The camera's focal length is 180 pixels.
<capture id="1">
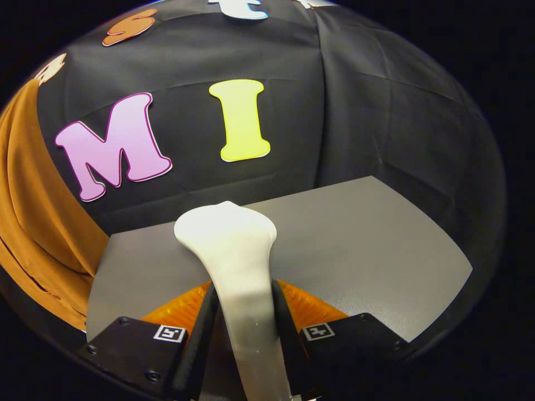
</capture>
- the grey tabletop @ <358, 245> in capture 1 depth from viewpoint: 18.7 centimetres
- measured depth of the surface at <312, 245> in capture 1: 19.4 centimetres
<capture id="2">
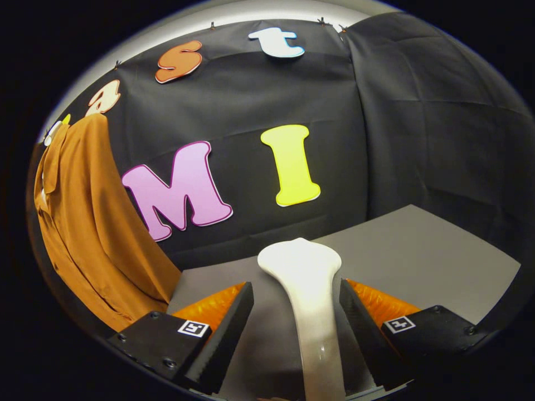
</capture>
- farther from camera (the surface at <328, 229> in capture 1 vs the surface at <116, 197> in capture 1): The surface at <116, 197> in capture 1
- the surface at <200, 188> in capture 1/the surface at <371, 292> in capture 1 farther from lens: The surface at <200, 188> in capture 1
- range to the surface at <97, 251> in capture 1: 17.3 centimetres
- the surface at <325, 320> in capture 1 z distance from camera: 7.6 centimetres
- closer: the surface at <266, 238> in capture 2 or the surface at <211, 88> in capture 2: The surface at <211, 88> in capture 2
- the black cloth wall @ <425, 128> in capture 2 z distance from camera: 41.9 centimetres
